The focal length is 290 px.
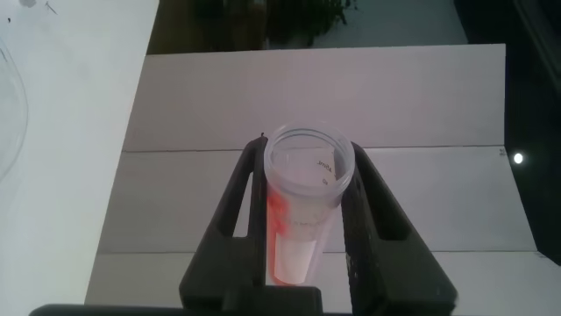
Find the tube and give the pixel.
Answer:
(305, 219)

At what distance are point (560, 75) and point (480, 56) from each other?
2276mm

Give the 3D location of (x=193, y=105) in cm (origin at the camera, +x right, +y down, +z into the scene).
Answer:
(-34.8, -22.7, 116.8)

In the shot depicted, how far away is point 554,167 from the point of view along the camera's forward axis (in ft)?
8.828

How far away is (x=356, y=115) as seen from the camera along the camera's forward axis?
1157 millimetres

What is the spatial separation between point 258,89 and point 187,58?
326 millimetres

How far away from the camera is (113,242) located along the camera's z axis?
101.4cm

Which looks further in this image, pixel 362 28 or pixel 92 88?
pixel 362 28

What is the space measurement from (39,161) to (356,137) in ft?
3.459

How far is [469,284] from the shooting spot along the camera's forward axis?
35.32 inches

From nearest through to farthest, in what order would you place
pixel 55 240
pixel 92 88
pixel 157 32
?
pixel 55 240, pixel 92 88, pixel 157 32

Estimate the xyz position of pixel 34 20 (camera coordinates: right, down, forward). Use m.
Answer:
(-0.202, -0.117, 0.234)

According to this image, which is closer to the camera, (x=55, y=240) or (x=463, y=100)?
(x=55, y=240)

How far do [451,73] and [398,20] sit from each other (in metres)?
2.893

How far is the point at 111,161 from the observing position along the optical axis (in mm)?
331

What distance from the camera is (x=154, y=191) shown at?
1.081 metres

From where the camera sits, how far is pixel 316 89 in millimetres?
1161

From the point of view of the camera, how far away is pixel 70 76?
0.890ft
